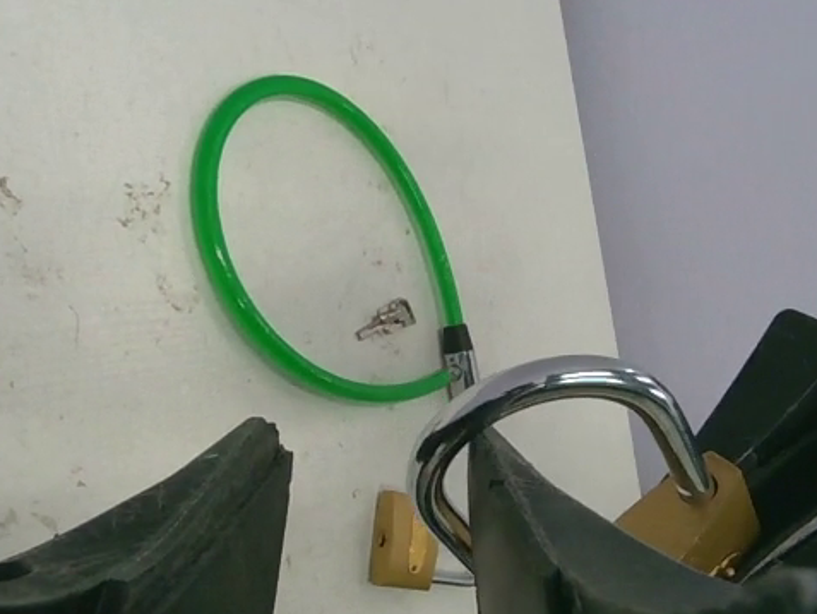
Query: If the items were listed from top to bottom as they appear in the image, would the brass padlock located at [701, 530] come after the steel shackle?
Result: yes
Query: After a horizontal flip of the image, would the brass padlock sit on the left side of the steel shackle?
Result: yes
Query: I want to add a text label beside the brass padlock on its side facing the gripper. Should it go to the left or right of the brass padlock?
Result: left
